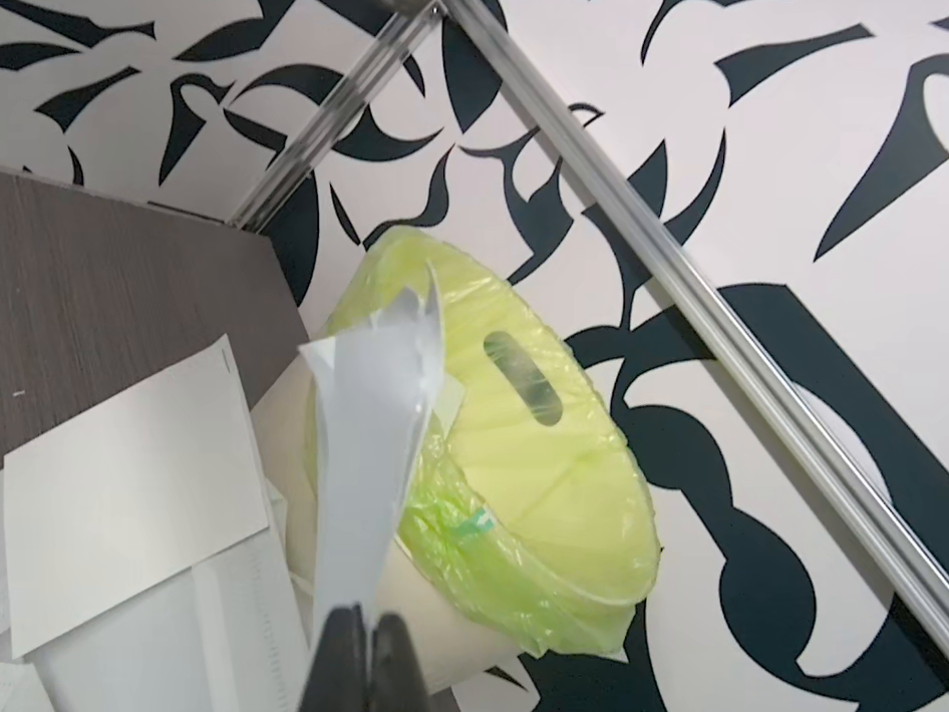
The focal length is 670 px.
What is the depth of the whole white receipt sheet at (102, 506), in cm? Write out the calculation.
Actual size ~ 12.8 cm
Edge pixels: (7, 557), (251, 428)
Size in pixels = sqrt((251 - 7)**2 + (557 - 428)**2) = 276 px
Distance from the camera = focal length * actual size / size in pixels = 670 * 12.8 / 276 = 31.1 cm
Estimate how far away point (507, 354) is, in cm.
57.3
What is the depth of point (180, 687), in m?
0.26
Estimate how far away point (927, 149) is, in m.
0.51
